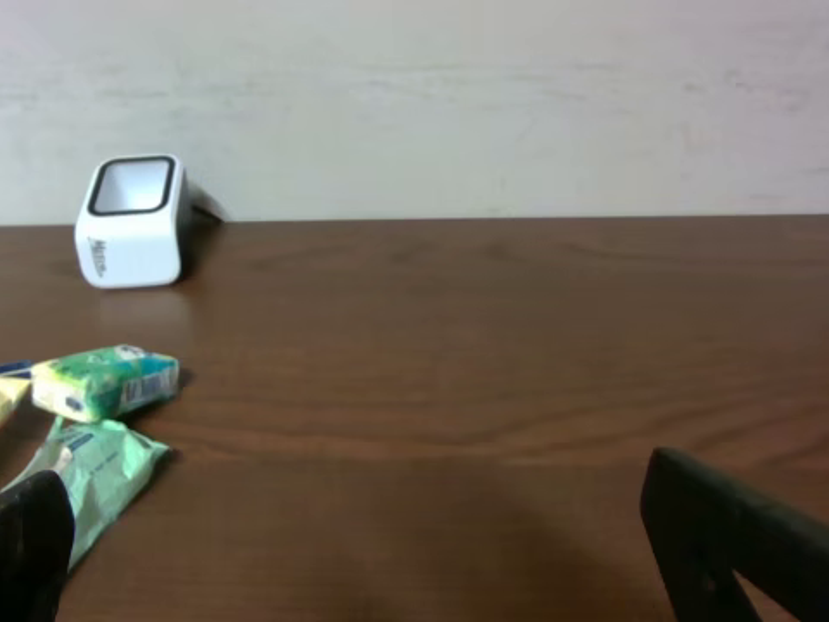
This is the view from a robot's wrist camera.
Question: how much distance between gripper fingers and the mint packet at (101, 456)
I need it in cm. Tell me briefly.
Answer: Something like 23.3 cm.

